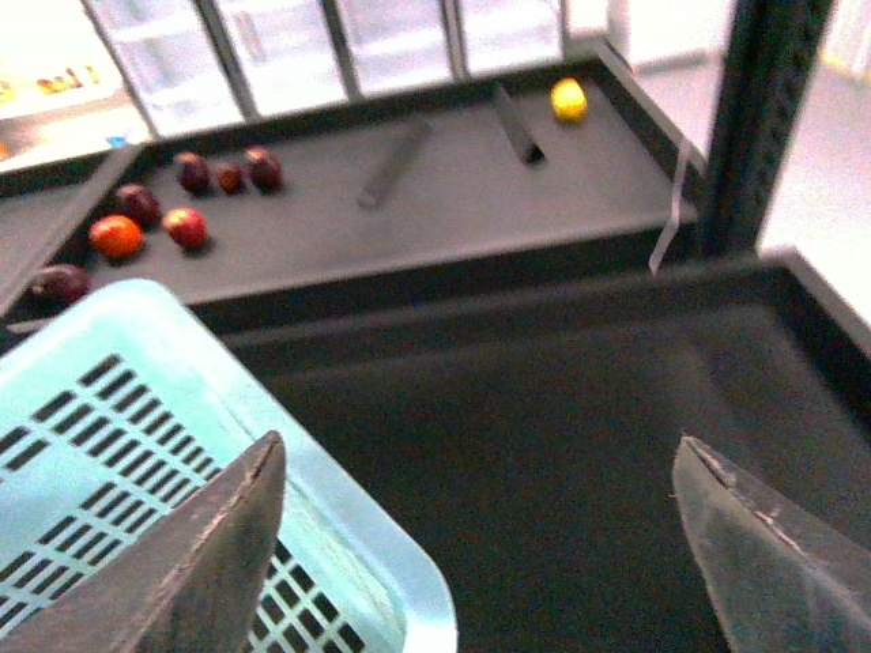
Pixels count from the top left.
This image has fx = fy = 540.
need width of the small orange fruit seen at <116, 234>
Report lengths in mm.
I'd estimate 95 mm.
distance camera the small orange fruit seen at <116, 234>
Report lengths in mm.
I'd say 1062 mm.
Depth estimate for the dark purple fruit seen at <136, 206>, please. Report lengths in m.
About 1.140 m.
